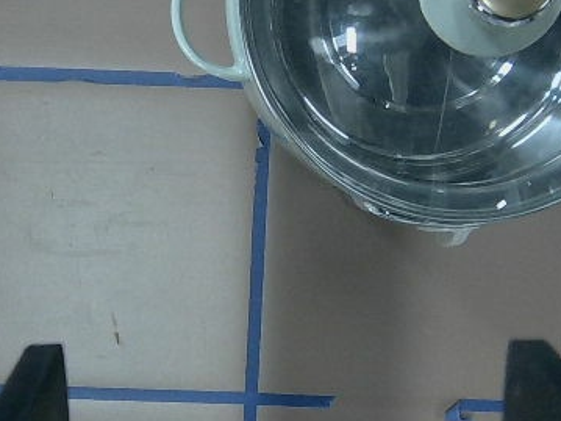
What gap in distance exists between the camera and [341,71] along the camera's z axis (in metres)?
0.467

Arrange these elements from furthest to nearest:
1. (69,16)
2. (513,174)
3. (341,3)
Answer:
(69,16), (341,3), (513,174)

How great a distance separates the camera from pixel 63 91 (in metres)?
0.500

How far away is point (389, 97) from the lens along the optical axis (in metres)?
0.472

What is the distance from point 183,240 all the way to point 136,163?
0.065 m

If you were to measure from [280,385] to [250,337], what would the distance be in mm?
44

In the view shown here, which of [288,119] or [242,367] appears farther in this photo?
[242,367]

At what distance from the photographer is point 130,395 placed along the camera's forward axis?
54.9cm

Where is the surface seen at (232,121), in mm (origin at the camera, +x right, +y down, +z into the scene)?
(-34, -63, 513)

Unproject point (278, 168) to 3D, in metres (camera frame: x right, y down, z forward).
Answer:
(-0.001, -0.030, 0.522)

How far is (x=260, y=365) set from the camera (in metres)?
0.550

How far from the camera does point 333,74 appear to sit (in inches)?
18.37

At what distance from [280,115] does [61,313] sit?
0.830ft

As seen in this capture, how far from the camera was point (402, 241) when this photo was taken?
537mm

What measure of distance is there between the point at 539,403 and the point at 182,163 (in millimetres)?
407

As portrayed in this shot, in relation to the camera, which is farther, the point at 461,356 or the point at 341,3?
the point at 461,356

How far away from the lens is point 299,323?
545 mm

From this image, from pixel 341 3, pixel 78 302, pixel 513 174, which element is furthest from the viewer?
pixel 78 302

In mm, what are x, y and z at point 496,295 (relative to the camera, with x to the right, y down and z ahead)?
(157, 61, 550)

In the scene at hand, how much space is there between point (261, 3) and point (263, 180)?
0.168 metres

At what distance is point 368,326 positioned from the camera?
1.800ft

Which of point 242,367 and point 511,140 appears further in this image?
point 242,367

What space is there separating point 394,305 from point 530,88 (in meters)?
0.184
